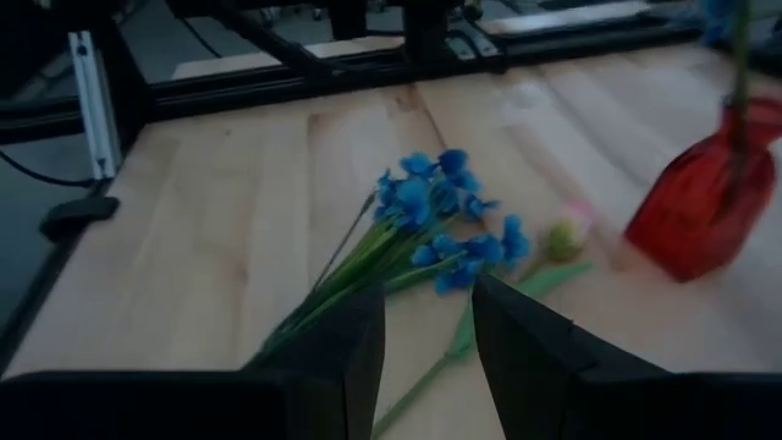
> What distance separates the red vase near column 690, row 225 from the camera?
About 23.8 cm
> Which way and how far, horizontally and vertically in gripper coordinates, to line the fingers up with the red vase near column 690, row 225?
16.8 cm right and 3.0 cm down
